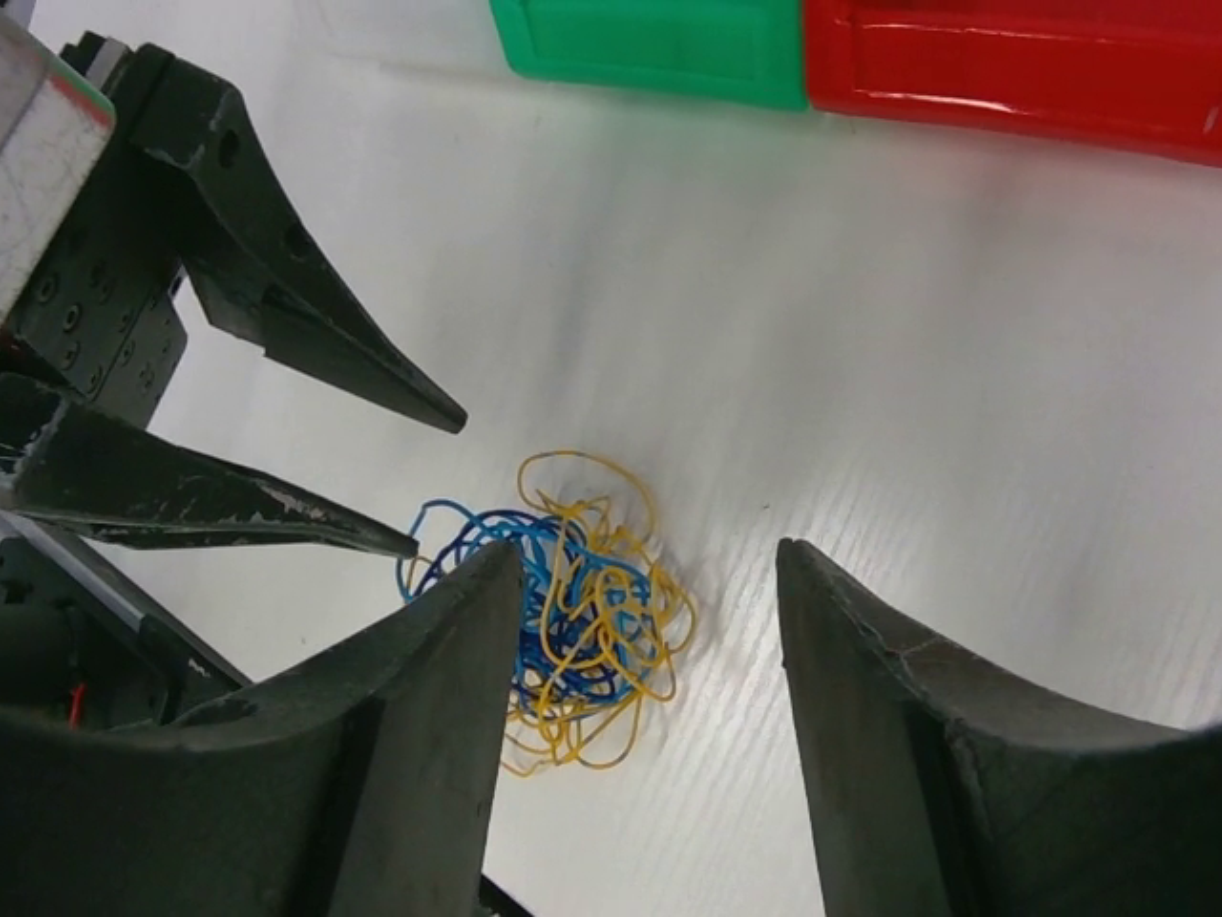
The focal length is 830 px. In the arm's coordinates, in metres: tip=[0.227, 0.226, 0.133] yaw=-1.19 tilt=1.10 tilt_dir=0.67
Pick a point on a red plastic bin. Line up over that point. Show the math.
Red plastic bin: at (1171, 77)
Going straight down, the gripper lands at: (844, 563)
Gap right in the image ≈ 0.094 m
Gap up in the image ≈ 0.111 m
Image right, in the arm's axes = (cos(yaw), sin(yaw)) = (cos(-1.19), sin(-1.19)) = (0.372, -0.928)
Image up, in the arm's axes = (-sin(yaw), cos(yaw)) = (0.928, 0.372)
Move = gap right · image right + gap up · image up = 0.094 · (0.372, -0.928) + 0.111 · (0.928, 0.372) = (0.138, -0.046) m
New position = tip + move = (0.227, 0.226) + (0.138, -0.046) = (0.365, 0.180) m
Distance to move = √(0.138² + (-0.046)²) = 0.145 m
Lined up to begin with (within 0.02 m)? 0.145 ≥ 0.02, so no
